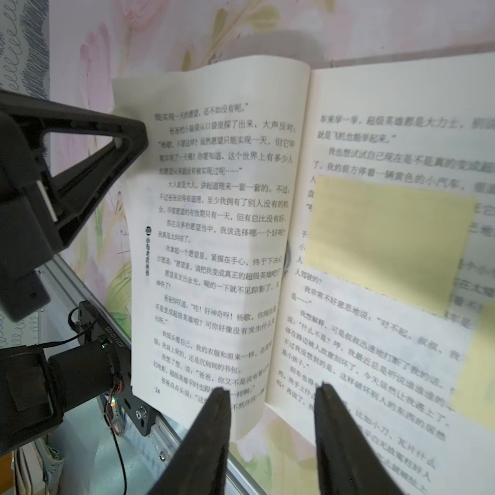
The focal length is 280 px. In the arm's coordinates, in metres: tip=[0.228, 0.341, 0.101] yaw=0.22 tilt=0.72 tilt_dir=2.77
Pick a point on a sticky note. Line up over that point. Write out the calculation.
Sticky note: at (387, 240)
Spot straight below the gripper: (348, 331)
Error right in the image ≈ 0.019 m
Error up in the image ≈ 0.049 m
Image right, in the arm's axes = (cos(yaw), sin(yaw)) = (cos(0.22), sin(0.22)) = (0.976, 0.218)
Image up, in the arm's axes = (-sin(yaw), cos(yaw)) = (-0.218, 0.976)
Move = error right · image right + error up · image up = 0.019 · (0.976, 0.218) + 0.049 · (-0.218, 0.976) = (0.008, 0.052) m
Target = tip + move = (0.228, 0.341) + (0.008, 0.052) = (0.236, 0.393) m
Length of the move = √(0.008² + 0.052²) = 0.053 m
Lined up to begin with (within 0.02 m)? 0.053 ≥ 0.02, so no
